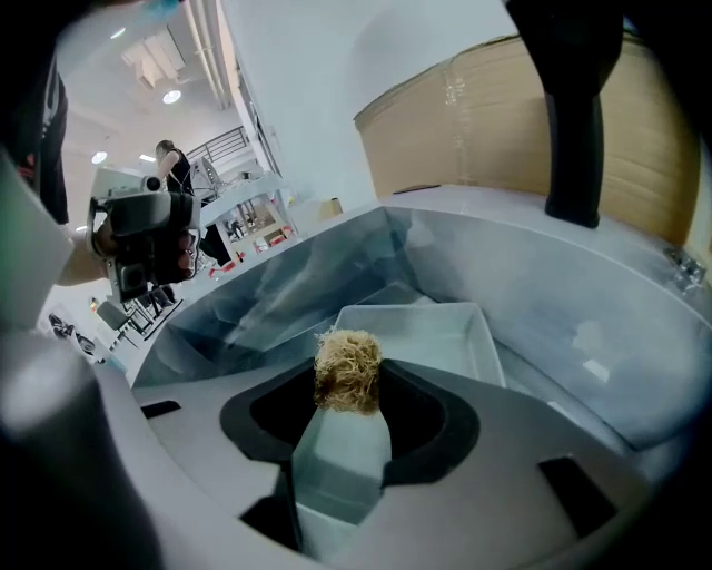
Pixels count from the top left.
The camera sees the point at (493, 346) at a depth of 12 centimeters.
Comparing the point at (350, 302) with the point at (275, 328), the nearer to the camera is the point at (275, 328).
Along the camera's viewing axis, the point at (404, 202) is 21 centimeters out.
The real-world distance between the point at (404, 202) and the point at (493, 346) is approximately 19 centimeters.
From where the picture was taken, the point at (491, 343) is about 12 centimeters away.
